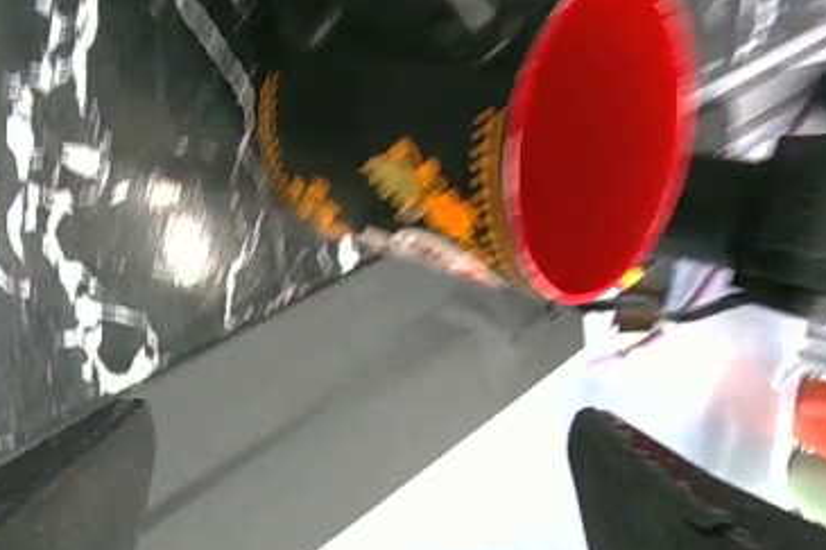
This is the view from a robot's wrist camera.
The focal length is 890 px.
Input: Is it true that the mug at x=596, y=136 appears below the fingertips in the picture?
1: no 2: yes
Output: 1
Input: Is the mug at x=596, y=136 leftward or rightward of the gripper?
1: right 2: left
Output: 1
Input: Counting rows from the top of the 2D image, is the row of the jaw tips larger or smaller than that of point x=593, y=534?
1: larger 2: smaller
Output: 2
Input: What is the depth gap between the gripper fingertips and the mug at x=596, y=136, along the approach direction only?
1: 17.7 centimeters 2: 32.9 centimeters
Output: 1
